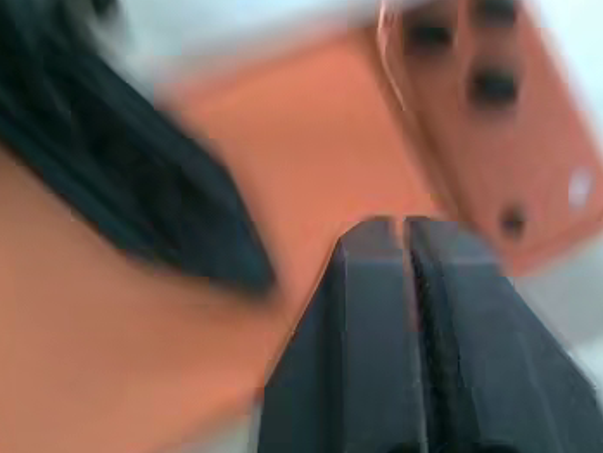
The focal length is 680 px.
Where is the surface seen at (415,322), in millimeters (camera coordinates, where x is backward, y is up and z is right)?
(-70, -10, 12)

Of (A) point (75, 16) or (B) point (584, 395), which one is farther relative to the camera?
(A) point (75, 16)

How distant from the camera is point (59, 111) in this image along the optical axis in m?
0.14

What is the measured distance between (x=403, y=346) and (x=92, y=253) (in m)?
0.10

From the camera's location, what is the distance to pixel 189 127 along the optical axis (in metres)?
0.15

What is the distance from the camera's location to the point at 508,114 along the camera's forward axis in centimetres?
16.4

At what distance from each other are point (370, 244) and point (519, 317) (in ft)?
0.07

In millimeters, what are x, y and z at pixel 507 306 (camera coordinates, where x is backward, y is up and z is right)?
(-69, -8, 21)

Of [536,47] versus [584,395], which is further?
[536,47]

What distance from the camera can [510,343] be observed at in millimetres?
66

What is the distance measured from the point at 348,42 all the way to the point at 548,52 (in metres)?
0.05

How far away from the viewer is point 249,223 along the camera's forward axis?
0.14 m

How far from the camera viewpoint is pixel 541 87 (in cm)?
16.5

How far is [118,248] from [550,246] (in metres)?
0.10

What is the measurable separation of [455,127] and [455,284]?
3.86 inches

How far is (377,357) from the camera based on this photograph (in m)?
0.07

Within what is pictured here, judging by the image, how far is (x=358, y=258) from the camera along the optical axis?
0.253 feet

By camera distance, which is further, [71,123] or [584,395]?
[71,123]

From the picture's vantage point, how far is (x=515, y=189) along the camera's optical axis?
0.533 ft

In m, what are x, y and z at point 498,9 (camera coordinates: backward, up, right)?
(-0.166, 0.054, 0.049)

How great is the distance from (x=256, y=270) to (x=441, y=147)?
0.06 meters
